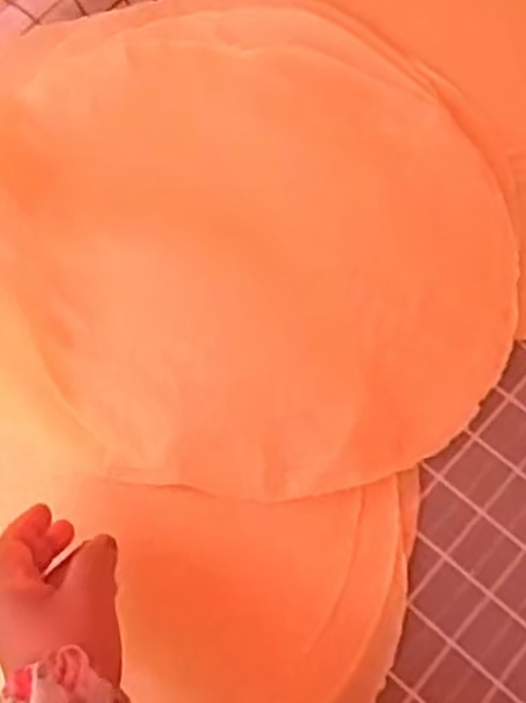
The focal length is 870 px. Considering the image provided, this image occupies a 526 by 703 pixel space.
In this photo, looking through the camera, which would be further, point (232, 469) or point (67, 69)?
point (67, 69)

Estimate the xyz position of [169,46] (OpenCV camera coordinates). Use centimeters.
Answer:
(-7.4, -24.0, 68.8)

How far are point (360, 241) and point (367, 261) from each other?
15 mm

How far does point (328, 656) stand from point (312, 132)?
0.373 m

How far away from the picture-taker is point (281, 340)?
1.996ft

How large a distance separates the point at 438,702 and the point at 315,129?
40.6 cm

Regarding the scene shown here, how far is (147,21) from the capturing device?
0.694 metres

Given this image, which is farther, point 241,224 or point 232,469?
point 241,224

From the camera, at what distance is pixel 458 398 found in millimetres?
606

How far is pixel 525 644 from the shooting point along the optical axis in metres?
0.545

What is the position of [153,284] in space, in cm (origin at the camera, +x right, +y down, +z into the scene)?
(-7.8, -4.7, 61.3)

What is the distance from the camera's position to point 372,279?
63.5cm

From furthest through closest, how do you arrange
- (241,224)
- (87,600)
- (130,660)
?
1. (241,224)
2. (130,660)
3. (87,600)

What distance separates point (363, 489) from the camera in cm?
56.7

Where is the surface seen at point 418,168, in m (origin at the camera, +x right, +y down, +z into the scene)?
(0.115, -0.135, 0.657)

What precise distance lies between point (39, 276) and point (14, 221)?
0.045 metres

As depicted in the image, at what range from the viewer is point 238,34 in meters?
0.692

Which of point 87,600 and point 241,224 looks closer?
point 87,600

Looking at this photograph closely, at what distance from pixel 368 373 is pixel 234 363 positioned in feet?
0.304

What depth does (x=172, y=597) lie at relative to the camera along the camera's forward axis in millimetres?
534

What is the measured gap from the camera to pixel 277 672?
1.723ft

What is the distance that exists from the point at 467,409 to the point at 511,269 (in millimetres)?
114

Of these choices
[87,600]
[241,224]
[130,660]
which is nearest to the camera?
[87,600]
